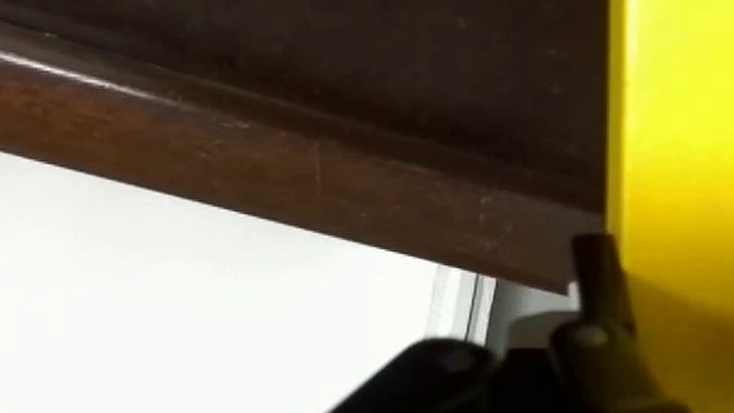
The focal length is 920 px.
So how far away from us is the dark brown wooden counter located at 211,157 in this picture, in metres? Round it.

~0.30 m

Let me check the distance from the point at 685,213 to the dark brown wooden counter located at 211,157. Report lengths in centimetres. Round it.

~18 cm

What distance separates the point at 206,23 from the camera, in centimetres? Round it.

~26 cm

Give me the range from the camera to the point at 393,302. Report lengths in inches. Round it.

~52 in

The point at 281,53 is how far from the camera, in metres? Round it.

~0.27 m

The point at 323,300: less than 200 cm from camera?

Yes

